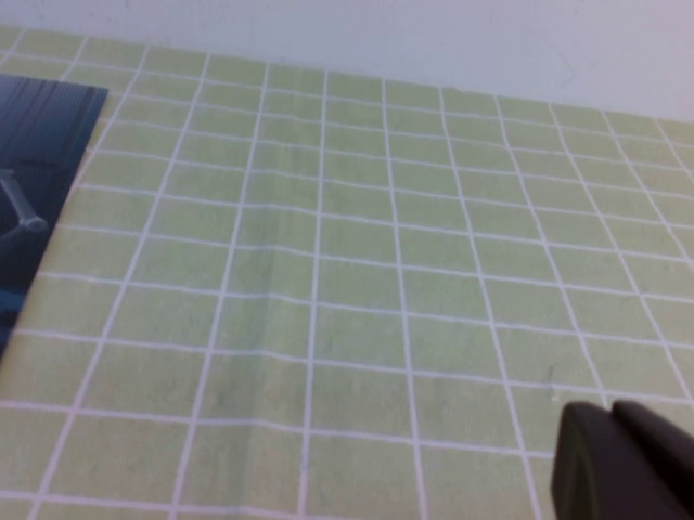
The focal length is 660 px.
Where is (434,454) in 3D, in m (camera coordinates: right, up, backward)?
(0.039, -0.078, -0.287)

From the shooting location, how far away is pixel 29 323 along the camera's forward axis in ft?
1.004

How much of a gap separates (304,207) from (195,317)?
0.380 feet

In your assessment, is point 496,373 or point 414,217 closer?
point 496,373

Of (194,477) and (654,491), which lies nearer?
(654,491)

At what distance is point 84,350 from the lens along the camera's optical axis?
299mm

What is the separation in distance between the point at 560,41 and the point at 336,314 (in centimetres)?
34.0

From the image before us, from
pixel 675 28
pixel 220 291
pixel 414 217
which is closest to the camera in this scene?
pixel 220 291

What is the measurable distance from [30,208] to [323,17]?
11.18 inches

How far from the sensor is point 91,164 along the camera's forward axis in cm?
40.9

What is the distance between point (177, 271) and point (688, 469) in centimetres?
29.2

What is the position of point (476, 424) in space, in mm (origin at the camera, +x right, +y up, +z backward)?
(60, -69, -302)

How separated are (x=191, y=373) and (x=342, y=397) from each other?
0.227ft

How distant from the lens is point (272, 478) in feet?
0.871

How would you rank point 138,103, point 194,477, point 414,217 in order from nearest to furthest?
point 194,477, point 414,217, point 138,103

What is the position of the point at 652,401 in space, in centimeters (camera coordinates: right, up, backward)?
(15.3, -6.3, -33.0)

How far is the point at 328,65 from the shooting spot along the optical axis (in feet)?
1.831

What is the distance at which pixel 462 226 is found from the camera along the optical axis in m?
0.418

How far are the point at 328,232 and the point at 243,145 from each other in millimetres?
105

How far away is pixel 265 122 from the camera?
0.480 metres

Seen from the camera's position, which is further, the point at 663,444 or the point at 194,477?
the point at 194,477

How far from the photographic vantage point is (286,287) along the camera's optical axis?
351mm

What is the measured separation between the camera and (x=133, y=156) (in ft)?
1.386
